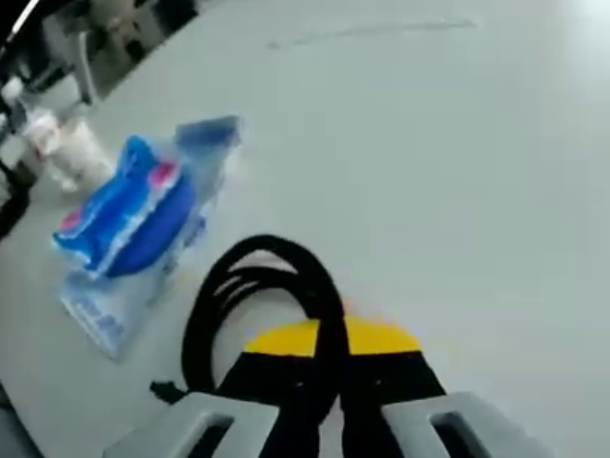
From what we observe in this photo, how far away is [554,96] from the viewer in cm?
18.6

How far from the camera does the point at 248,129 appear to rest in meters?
0.285

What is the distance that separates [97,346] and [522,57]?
0.456 metres

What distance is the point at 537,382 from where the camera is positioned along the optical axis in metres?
0.104

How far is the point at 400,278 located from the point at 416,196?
5.5cm

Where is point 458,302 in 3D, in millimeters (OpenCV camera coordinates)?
(75, 39, 141)

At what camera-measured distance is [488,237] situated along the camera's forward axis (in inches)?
6.02

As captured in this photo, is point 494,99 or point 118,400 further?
point 494,99

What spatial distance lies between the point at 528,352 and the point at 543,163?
123mm

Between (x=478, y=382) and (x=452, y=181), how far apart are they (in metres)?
0.121

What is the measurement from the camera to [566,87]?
18.6 cm

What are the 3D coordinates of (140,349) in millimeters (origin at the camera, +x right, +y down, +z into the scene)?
(-109, 85, 182)

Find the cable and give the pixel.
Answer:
(255, 294)

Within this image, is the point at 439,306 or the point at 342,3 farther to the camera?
the point at 342,3

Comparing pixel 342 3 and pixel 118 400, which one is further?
pixel 342 3

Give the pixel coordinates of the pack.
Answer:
(129,223)

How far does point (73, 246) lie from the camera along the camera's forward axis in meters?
0.213

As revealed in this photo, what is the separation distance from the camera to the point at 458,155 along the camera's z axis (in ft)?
0.621

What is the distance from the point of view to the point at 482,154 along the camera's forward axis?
0.183m
